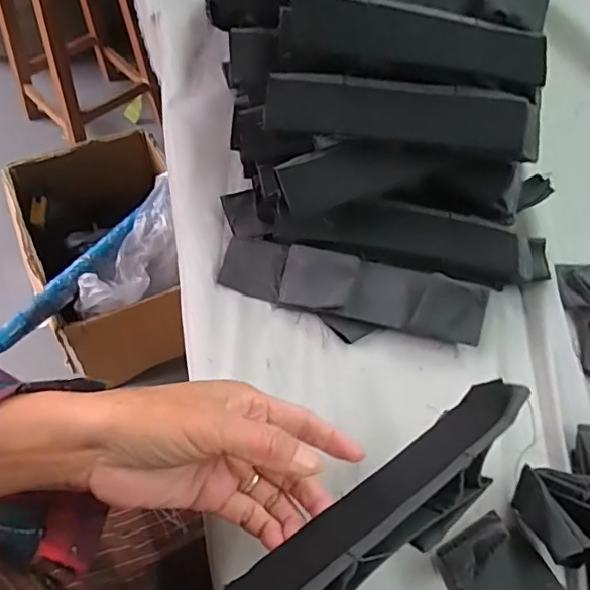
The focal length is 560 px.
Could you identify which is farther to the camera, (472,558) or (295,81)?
(295,81)

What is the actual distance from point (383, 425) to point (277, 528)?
0.385 ft

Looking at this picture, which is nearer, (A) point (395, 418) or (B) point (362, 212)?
(A) point (395, 418)

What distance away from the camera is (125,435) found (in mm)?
257

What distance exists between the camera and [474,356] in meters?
0.421

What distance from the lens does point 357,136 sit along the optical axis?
0.410 metres

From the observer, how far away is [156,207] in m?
0.975

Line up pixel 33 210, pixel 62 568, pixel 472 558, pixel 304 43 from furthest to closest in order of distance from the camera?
pixel 33 210 > pixel 304 43 > pixel 62 568 > pixel 472 558

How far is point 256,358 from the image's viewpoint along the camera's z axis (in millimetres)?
407

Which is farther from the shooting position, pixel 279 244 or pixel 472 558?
pixel 279 244

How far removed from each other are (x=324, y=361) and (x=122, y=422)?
0.180 meters

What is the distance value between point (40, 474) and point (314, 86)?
309 millimetres

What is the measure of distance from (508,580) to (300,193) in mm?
286

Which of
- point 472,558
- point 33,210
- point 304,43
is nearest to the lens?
point 472,558

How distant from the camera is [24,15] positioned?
1.438 meters

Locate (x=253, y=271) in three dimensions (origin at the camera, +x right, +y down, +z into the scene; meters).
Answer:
(-0.032, -0.017, 0.434)

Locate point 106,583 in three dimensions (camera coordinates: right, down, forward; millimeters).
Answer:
(-127, 194, 364)

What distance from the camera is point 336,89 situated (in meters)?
0.414

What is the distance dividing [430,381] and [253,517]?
17.5cm

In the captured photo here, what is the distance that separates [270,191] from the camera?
1.403 feet

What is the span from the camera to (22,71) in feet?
5.020

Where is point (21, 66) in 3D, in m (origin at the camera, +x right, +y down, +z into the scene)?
(-0.737, -0.614, 1.544)

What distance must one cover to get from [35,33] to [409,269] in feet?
4.802
